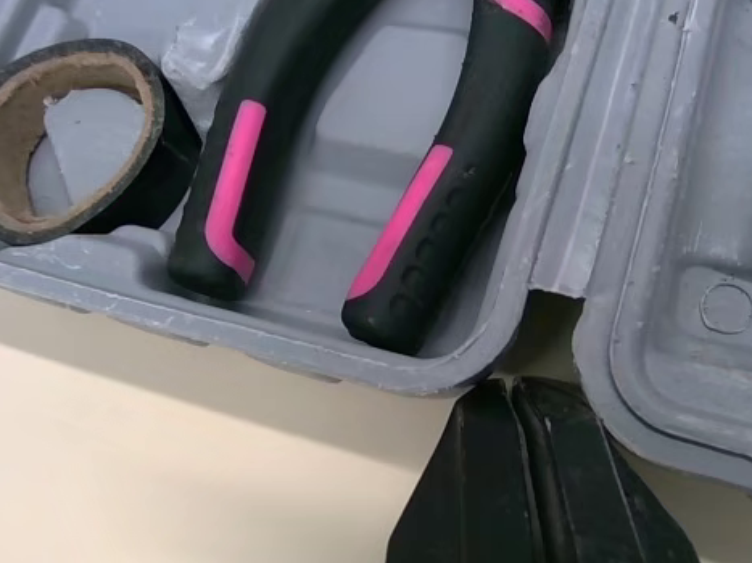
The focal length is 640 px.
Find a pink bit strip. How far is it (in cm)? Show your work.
Position in the image: (433, 164)
Edge pixels: (358, 296), (445, 146)
Apparent size = sqrt((445 - 358)**2 + (296 - 146)**2) = 173 px
True size ~ 2.6 cm
Distance from the camera = focal length * true size / apparent size = 640 * 2.6 / 173 = 9.6 cm
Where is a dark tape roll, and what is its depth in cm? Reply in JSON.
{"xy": [5, 129], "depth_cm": 11.9}
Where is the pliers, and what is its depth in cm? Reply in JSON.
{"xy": [319, 0], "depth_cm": 10.9}
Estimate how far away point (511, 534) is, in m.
0.065
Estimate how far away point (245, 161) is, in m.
0.103
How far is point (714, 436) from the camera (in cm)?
7.4
